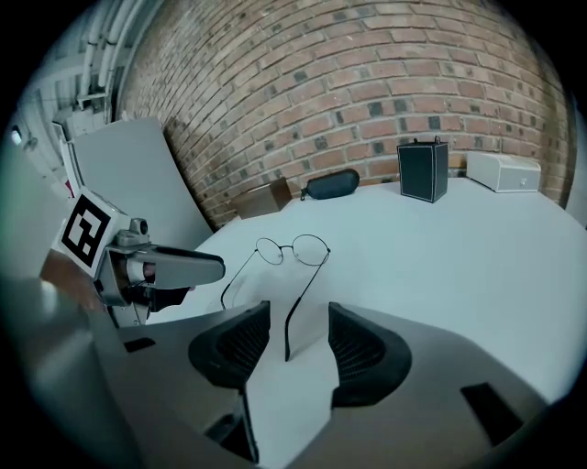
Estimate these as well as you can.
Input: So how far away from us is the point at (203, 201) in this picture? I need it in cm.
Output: 78.8
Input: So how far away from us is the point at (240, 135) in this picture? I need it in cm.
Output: 46.7
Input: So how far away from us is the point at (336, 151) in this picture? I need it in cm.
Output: 40.6
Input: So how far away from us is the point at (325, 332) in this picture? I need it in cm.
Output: 12.2
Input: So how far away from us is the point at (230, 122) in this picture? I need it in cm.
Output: 44.2
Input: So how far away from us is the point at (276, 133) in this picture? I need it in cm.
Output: 42.9
